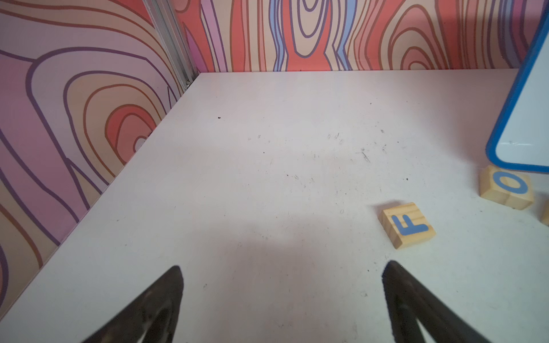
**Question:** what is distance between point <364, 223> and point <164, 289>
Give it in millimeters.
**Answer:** 161

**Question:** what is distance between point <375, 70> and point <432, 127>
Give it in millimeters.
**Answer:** 190

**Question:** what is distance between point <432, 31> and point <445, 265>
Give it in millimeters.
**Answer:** 368

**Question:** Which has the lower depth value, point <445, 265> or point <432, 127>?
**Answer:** point <445, 265>

